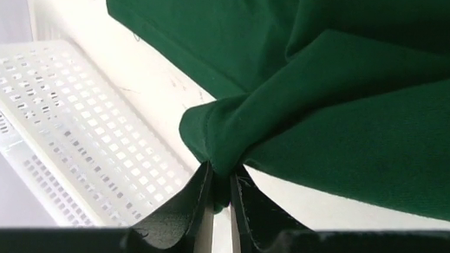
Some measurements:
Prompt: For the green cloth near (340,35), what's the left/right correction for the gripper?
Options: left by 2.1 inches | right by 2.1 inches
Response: right by 2.1 inches

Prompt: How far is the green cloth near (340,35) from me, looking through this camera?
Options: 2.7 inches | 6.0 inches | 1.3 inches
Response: 6.0 inches

